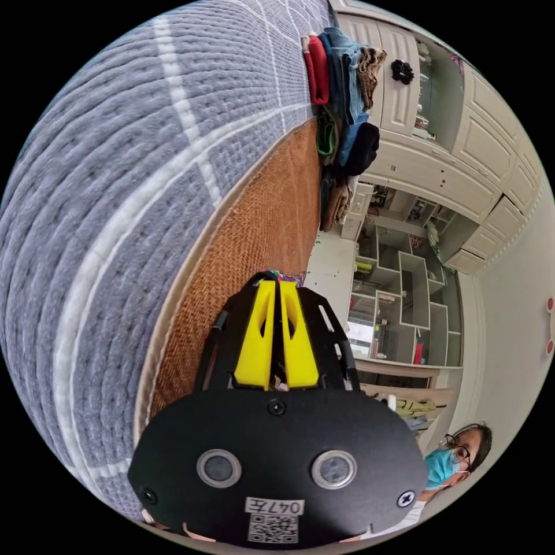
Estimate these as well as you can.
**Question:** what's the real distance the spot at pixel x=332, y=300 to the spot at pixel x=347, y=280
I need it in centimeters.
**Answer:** 47.7

